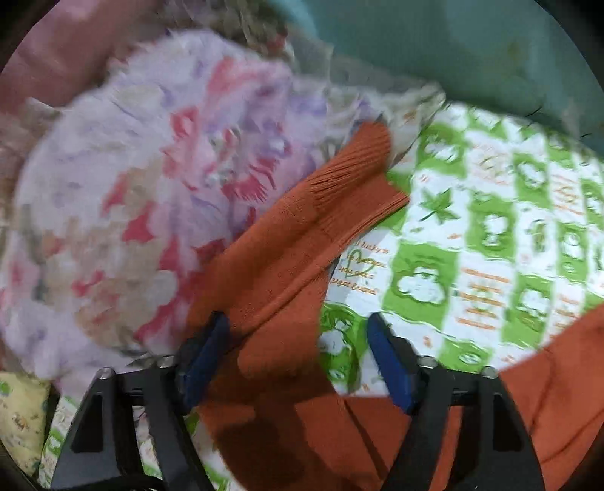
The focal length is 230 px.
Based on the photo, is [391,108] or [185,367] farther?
[391,108]

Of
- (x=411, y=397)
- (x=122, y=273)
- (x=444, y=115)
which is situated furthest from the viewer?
(x=444, y=115)

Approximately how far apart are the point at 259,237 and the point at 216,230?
27 mm

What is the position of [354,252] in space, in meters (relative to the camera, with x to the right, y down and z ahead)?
(0.035, -0.001, 0.139)

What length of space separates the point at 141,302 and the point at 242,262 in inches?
2.55

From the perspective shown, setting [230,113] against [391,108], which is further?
[391,108]

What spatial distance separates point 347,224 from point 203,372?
0.10m

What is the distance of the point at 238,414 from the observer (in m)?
0.11

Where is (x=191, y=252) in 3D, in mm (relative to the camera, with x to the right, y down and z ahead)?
(-56, -1, 116)

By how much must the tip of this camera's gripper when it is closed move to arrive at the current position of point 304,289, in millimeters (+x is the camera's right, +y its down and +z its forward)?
(4, -16, -6)

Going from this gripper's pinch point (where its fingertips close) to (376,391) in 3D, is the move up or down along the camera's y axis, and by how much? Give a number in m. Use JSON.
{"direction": "down", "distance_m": 0.042}

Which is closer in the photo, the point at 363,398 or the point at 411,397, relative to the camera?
the point at 411,397

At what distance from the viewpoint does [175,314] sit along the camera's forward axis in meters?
0.12

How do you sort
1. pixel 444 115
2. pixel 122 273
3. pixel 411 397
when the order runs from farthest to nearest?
pixel 444 115
pixel 122 273
pixel 411 397

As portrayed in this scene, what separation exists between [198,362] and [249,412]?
0.07m

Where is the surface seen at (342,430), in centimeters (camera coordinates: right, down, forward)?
(2.6, 10.1, 10.4)

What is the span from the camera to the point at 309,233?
121mm

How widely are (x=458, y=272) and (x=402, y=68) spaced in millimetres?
160

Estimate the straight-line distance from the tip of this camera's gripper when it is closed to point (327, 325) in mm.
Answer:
20

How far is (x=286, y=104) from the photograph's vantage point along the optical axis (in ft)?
0.42

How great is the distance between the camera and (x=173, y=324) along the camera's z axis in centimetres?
11.8

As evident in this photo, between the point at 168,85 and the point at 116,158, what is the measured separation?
0.06m

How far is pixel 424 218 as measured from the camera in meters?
0.13

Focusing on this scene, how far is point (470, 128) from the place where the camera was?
11.9 cm

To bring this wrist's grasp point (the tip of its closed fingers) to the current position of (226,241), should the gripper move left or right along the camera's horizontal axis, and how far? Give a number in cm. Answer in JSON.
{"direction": "left", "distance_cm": 3.9}

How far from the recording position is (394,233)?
0.13 meters

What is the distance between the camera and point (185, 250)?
114 millimetres
